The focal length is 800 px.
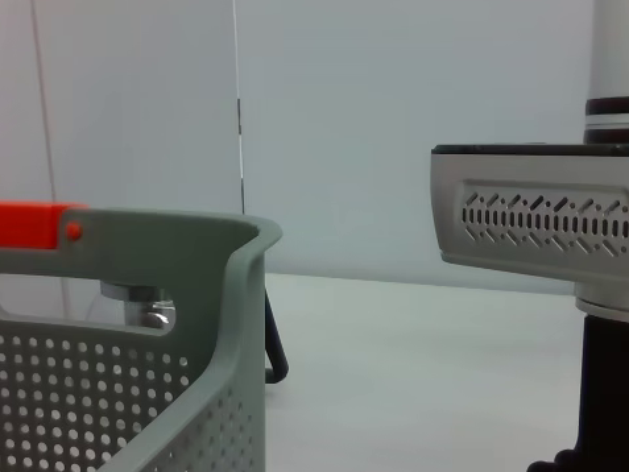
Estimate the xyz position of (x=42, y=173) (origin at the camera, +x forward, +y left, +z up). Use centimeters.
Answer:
(59.8, 20.4, 4.7)

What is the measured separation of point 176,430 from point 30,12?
433 mm

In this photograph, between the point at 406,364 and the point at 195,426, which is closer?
the point at 195,426

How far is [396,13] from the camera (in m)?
0.875

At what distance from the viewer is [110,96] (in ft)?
2.246

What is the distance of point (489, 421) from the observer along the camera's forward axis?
0.581 m

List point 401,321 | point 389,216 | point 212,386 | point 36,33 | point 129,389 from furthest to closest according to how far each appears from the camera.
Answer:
point 389,216, point 401,321, point 36,33, point 129,389, point 212,386

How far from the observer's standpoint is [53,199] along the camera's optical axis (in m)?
0.612

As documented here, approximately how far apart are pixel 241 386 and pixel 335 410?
29.4 cm

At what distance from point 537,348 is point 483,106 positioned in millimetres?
282

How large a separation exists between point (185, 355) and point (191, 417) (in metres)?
0.144

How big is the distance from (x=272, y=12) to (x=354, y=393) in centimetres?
48.2

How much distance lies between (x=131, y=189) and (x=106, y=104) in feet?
0.274

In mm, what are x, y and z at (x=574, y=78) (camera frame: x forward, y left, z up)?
(834, -261, 159)

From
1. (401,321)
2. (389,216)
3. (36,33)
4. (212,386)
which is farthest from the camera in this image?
(389,216)

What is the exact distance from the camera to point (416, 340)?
0.737m

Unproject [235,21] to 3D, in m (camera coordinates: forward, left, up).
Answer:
(0.934, 0.092, 0.248)

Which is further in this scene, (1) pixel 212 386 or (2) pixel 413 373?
(2) pixel 413 373

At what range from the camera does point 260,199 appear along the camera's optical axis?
0.977m

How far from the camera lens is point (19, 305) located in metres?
0.579

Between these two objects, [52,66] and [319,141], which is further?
[319,141]

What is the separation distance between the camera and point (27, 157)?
0.580 metres

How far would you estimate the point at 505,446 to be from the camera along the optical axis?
1.791ft
